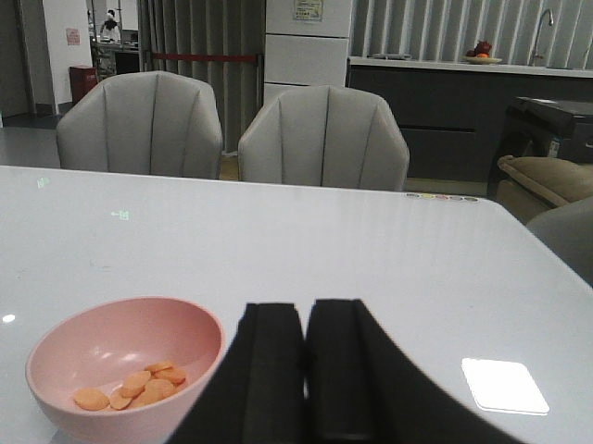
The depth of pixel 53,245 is 24.2 inches.
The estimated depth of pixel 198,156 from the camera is 51.9 inches.
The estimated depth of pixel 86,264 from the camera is 22.5 inches.
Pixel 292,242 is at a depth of 26.2 inches.
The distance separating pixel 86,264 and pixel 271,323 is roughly 20.7 inches.
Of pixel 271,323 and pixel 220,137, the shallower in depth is pixel 271,323.
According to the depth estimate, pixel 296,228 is 28.3 inches from the camera.
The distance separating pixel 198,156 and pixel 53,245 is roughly 28.9 inches.
